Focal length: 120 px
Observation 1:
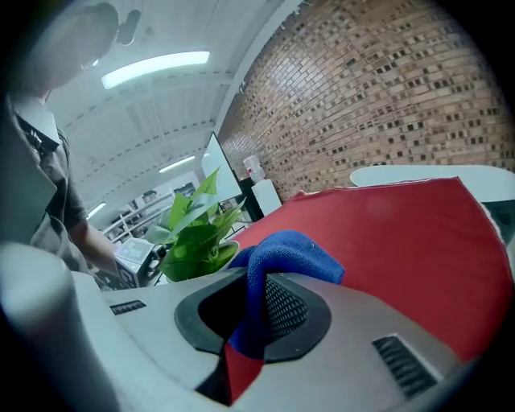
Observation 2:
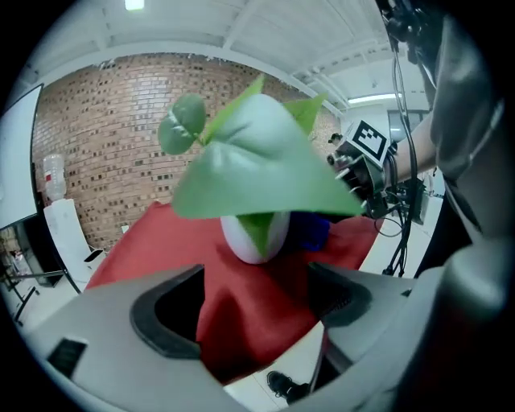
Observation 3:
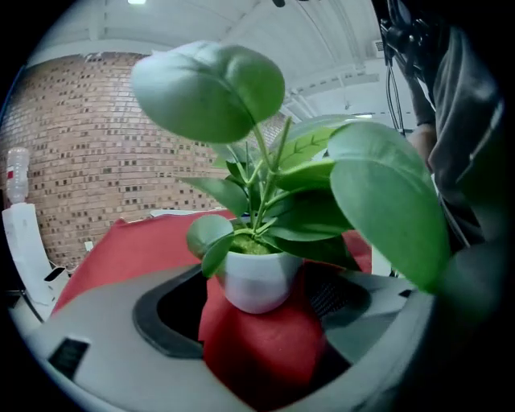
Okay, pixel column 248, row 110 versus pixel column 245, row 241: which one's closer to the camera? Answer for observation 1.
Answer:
pixel column 245, row 241
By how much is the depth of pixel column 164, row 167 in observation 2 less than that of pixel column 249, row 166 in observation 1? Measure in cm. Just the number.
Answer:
99
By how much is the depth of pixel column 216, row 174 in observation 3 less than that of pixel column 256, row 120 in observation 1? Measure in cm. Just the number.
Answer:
25
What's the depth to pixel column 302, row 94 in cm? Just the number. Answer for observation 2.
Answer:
211
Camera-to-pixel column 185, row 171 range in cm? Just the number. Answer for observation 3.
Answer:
134
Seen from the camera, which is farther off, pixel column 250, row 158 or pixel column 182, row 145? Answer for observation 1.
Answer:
pixel column 182, row 145
